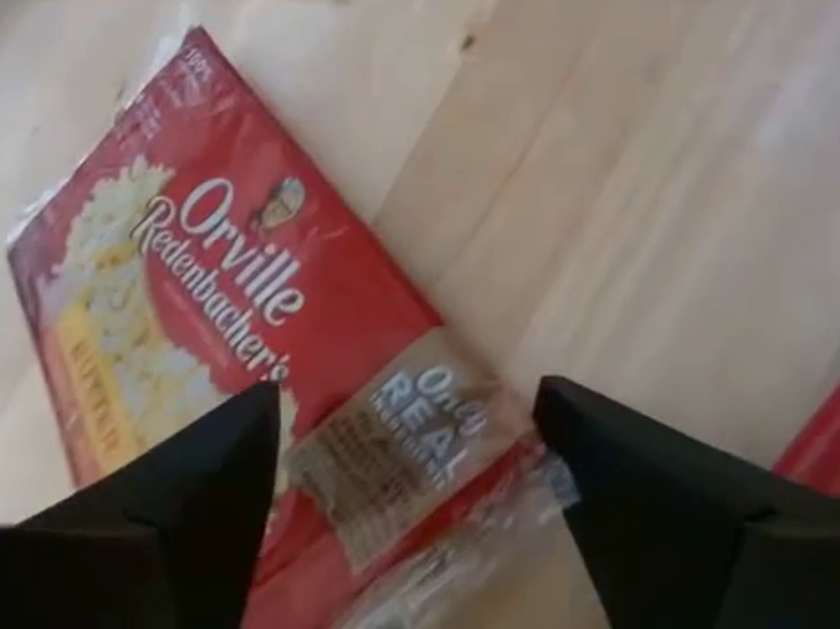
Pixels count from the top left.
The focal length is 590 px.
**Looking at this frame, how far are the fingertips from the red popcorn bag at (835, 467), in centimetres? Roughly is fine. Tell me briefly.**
About 6 cm straight-line.

